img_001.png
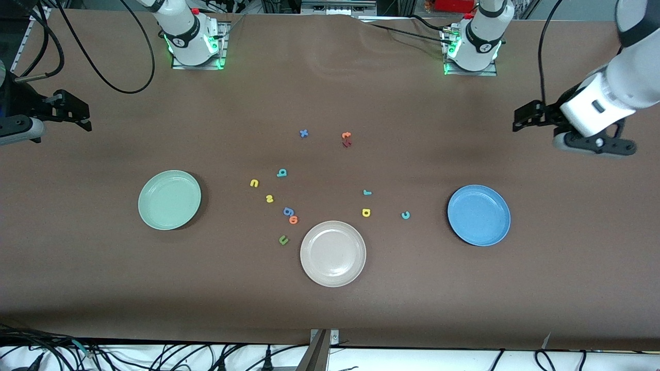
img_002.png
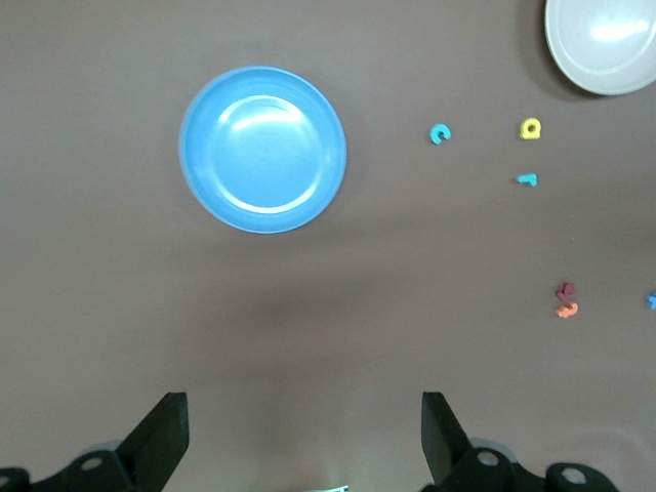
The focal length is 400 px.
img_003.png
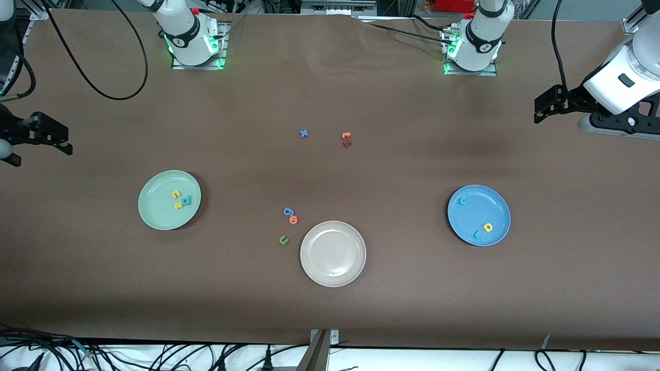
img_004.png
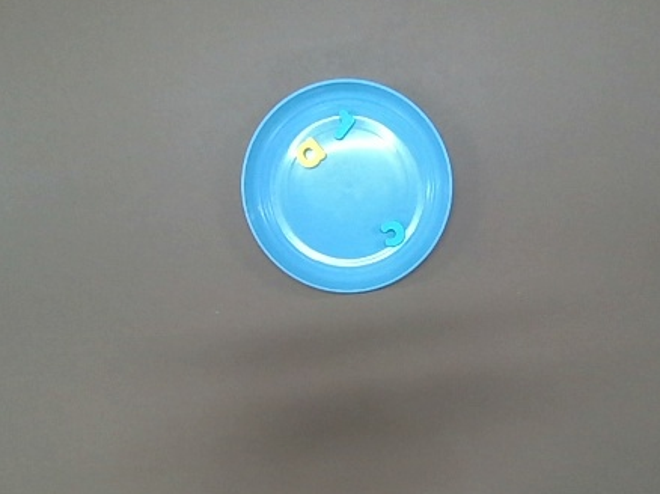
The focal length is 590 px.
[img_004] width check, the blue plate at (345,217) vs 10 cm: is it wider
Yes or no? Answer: yes
